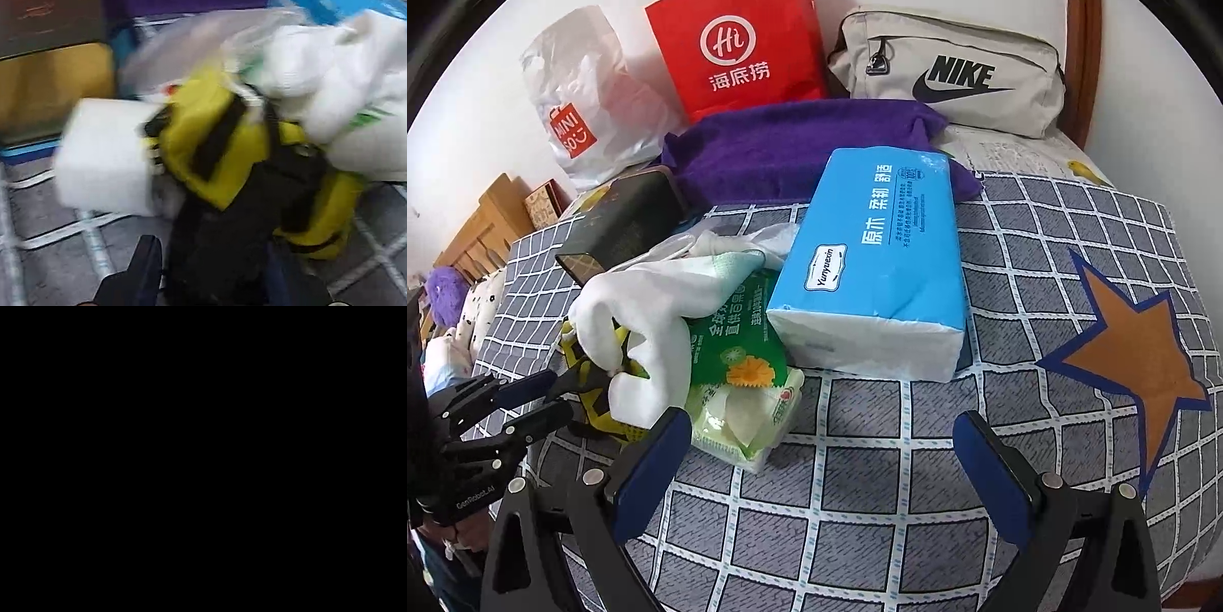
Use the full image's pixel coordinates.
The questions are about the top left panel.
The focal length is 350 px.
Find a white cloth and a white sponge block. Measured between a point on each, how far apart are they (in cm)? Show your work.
White cloth: at (355, 80), depth ≈ 12.6 cm
White sponge block: at (104, 153), depth ≈ 14.4 cm
Offset across the image ≈ 10.6 cm
Depth offset = 14.4 − 12.6 = 1.8 cm
Straight-line distance = √(offset across the image² + depth offset²) = √(10.6² + 1.8²) = 10.8 cm
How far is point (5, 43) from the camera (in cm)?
14.6
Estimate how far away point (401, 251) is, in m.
0.166
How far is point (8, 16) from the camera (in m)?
0.161
